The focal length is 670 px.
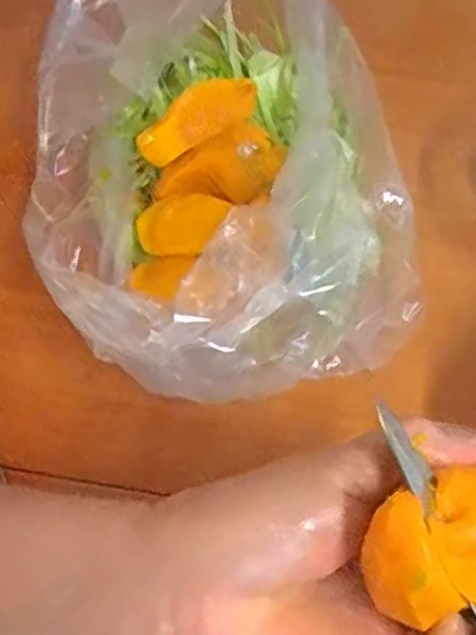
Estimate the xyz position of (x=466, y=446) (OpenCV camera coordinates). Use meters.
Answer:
(0.076, 0.043, 0.221)

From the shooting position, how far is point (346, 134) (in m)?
0.437

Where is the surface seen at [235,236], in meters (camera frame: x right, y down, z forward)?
(-0.001, -0.037, 0.312)

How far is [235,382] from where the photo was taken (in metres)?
0.336

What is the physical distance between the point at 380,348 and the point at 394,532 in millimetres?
201

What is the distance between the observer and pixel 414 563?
17.5 cm

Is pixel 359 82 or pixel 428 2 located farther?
pixel 428 2

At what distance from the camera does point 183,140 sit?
39.0cm

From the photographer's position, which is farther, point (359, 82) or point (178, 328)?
point (359, 82)

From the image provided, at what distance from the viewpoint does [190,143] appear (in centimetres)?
39.4

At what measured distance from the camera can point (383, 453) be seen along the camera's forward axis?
0.665 feet

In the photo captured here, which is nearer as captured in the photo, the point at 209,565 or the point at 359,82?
the point at 209,565

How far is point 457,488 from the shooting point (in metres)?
0.200

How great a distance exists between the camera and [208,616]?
186 millimetres

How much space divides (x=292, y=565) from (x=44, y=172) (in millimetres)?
307

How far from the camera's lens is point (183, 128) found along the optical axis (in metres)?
0.387

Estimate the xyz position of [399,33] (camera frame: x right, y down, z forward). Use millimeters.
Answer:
(170, -299, 720)

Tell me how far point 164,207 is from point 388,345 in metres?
0.150

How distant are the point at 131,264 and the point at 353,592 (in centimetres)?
22.3

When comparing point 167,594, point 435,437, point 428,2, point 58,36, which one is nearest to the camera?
point 167,594

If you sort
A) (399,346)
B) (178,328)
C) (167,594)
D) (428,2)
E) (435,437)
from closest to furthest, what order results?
(167,594), (435,437), (178,328), (399,346), (428,2)

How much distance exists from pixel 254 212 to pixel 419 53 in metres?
0.484
